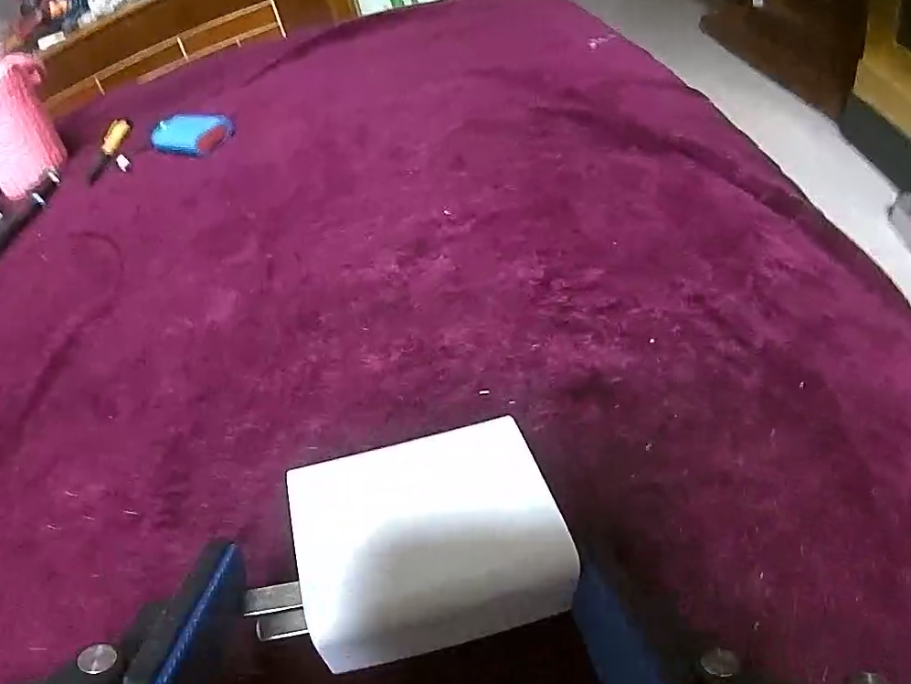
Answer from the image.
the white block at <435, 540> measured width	5.5 cm
